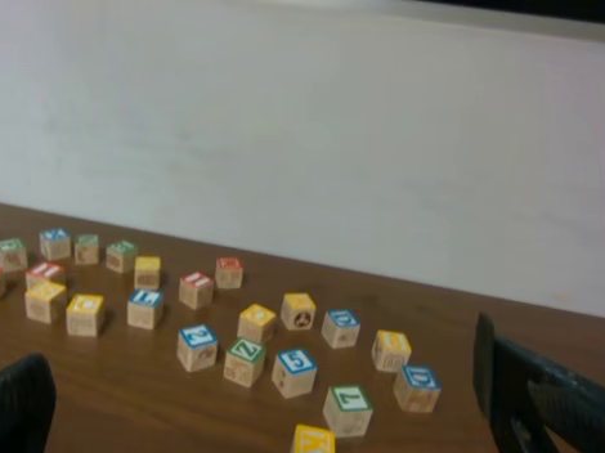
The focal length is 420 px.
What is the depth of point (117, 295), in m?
0.506
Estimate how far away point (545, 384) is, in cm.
7.3
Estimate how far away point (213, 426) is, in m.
0.352
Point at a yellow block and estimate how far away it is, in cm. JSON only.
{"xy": [313, 438], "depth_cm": 31.8}
